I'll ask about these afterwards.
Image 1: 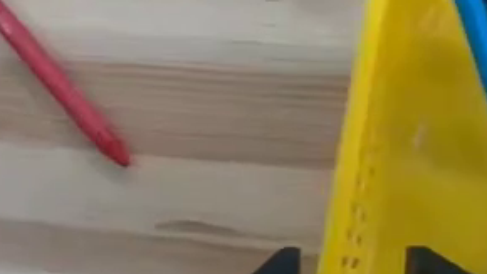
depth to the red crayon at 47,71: 20 cm.
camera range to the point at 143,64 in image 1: 20 cm.
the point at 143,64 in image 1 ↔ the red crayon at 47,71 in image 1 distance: 3 cm.
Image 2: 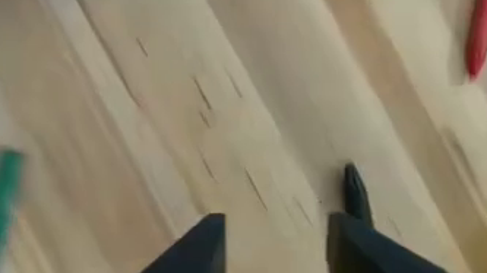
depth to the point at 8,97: 18 cm.
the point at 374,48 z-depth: 20 cm.
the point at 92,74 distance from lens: 18 cm.
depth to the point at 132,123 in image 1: 20 cm.
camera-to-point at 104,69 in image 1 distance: 20 cm.
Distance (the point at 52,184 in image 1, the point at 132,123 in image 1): 3 cm.
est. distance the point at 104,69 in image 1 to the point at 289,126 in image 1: 7 cm.
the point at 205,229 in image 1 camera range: 19 cm.
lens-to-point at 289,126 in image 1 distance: 19 cm.
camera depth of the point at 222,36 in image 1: 20 cm.
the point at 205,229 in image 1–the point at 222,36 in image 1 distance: 7 cm.
